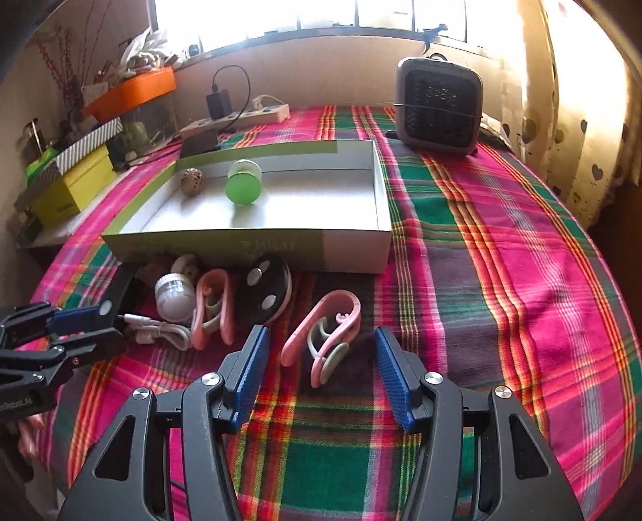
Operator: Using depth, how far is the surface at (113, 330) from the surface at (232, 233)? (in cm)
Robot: 10.1 cm
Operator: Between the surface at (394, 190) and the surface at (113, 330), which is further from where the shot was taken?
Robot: The surface at (394, 190)
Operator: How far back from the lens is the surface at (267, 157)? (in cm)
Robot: 24.6 cm
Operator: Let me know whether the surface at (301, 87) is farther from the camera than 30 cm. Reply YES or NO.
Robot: YES
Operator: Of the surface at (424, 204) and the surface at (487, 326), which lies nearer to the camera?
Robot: The surface at (487, 326)
